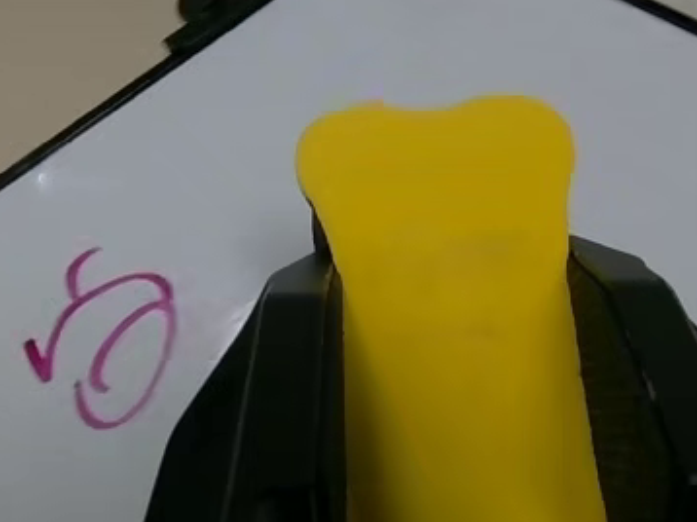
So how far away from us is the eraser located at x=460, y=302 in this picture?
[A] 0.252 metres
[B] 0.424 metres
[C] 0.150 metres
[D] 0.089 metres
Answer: D
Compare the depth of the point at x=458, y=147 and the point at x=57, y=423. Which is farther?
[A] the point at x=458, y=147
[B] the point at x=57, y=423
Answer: B
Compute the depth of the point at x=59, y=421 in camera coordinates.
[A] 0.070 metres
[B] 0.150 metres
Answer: B
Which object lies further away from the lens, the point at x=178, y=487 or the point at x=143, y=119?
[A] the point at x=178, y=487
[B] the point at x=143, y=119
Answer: B
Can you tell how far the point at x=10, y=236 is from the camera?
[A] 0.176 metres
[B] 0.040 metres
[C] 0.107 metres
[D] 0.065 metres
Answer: A
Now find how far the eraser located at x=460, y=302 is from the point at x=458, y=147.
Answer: 0.022 metres.
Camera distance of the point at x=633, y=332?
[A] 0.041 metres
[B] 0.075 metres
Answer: B
